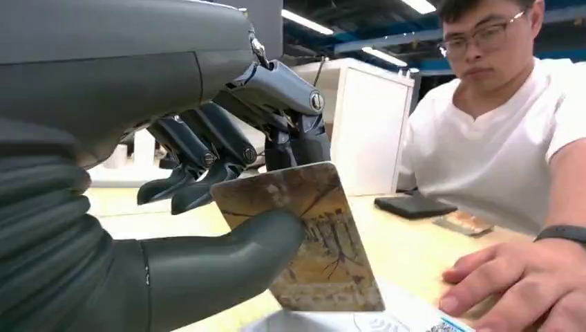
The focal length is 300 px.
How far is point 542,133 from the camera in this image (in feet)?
1.662

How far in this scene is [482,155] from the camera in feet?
1.912

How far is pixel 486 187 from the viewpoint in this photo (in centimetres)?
58.9

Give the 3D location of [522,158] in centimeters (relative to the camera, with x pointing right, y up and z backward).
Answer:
(41.2, 1.7, -53.0)

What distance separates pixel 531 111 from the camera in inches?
20.57

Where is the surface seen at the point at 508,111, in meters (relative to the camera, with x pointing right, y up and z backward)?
(0.396, 0.104, -0.543)

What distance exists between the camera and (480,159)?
58.7 centimetres

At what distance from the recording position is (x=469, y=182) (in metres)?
0.608

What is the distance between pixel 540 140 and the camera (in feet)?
1.665

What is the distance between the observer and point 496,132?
0.558 m

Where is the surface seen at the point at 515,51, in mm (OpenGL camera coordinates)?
(379, 197, -503)

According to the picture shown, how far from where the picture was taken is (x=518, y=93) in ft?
1.757
